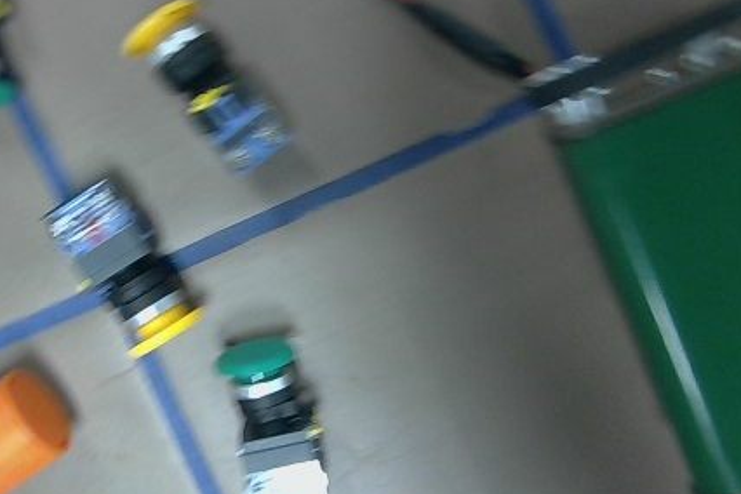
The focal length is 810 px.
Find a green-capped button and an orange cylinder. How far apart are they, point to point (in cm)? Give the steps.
Green-capped button: at (254, 360), depth ≈ 35.9 cm
Orange cylinder: at (11, 430), depth ≈ 35.3 cm
Offset in the image plane ≈ 11.0 cm
Depth offset = 35.9 - 35.3 = 0.6 cm
Straight-line distance = √(offset in the image plane² + depth offset²) = √(11.0² + 0.6²) = 11.0 cm
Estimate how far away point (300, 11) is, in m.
0.373
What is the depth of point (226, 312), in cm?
38.9
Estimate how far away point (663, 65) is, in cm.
30.7
